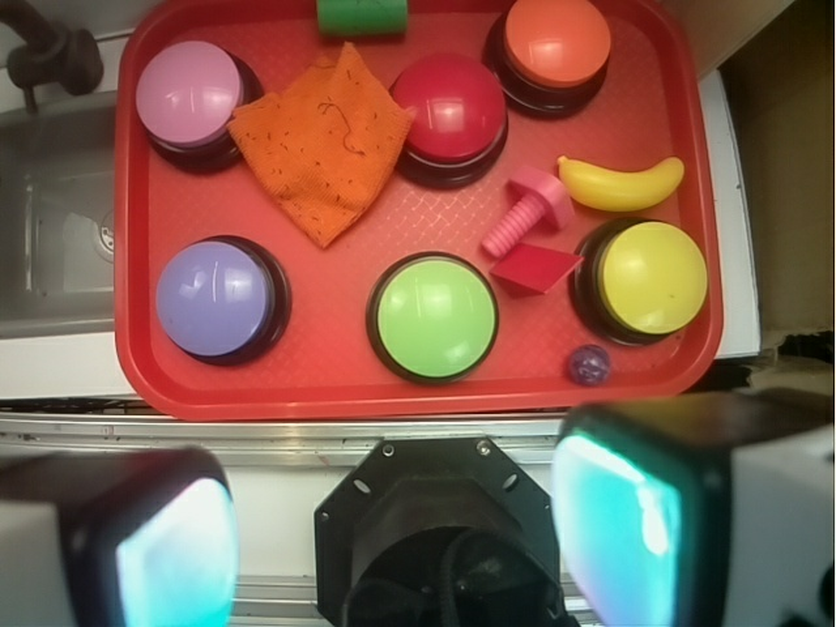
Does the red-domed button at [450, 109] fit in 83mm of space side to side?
yes
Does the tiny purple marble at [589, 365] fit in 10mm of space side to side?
no
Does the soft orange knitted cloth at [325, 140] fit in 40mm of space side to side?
no
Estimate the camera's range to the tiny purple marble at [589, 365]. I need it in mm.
275
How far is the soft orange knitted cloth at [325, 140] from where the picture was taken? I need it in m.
0.267
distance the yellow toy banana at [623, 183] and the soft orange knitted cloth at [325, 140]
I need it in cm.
19.5
